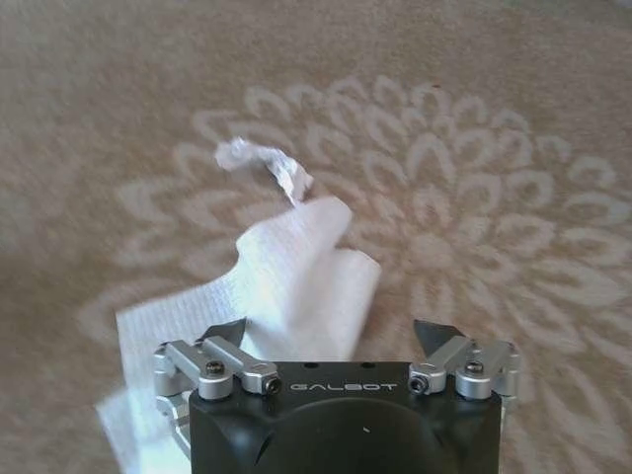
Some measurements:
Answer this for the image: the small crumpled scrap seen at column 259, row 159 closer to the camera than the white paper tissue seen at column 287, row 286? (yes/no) No
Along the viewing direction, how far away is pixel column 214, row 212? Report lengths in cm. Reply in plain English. From the viewpoint of this photo, pixel column 214, row 212 is 28 centimetres away.
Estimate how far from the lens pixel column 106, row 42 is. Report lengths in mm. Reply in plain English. Pixel column 106, row 42 sits 387 millimetres from the camera.
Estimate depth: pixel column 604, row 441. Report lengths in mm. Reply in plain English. The camera sees pixel column 604, row 441 at a depth of 216 millimetres.
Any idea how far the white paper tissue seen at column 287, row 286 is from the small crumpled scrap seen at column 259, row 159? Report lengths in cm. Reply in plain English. distance from the white paper tissue seen at column 287, row 286 to the small crumpled scrap seen at column 259, row 159 is roughly 12 centimetres
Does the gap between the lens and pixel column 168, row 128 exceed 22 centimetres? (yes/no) Yes
